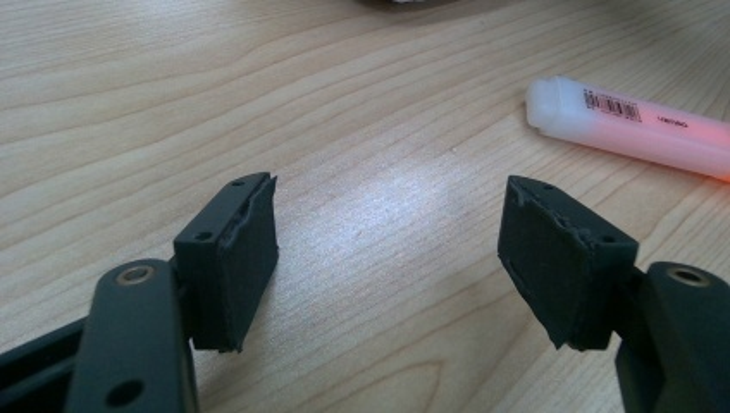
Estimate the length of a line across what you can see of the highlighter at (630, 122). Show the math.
True span ≈ 2.2 cm
Edge pixels: (623, 153), (636, 99)
Span in the image = √((636 − 623)² + (153 − 99)²) = 56 px
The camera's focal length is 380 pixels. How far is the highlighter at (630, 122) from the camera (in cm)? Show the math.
Depth = focal length × true span / span in the image = 380 × 2.2 / 56 = 14.9 cm
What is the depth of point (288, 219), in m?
0.112
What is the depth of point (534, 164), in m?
0.141
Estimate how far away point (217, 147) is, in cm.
11.9
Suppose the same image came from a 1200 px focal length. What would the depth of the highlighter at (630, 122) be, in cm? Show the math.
Depth = focal length × true span / span in the image = 1200 × 2.2 / 56 = 47.1 cm
